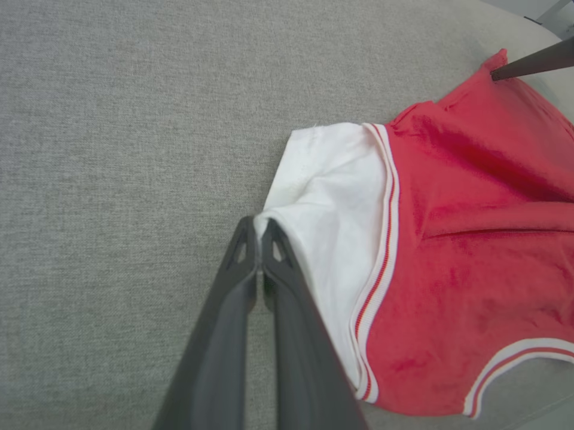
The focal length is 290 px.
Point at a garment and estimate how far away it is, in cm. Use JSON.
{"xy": [450, 211], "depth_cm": 20.1}
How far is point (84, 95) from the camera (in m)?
0.158
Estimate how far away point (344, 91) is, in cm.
21.3
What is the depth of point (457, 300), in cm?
18.4
